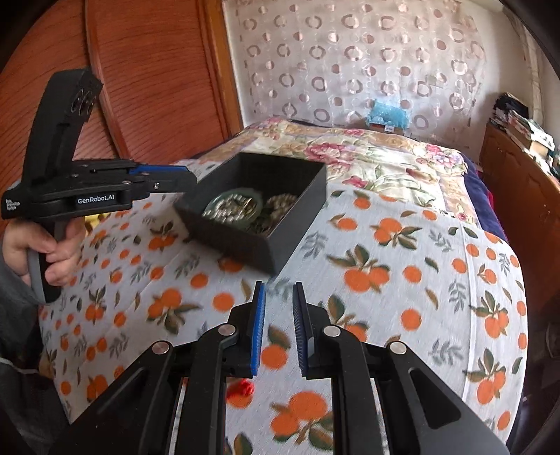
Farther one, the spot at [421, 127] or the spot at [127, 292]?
The spot at [421, 127]
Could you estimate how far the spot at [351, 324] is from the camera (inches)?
6.3 inches
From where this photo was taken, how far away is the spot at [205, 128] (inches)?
43.5 inches
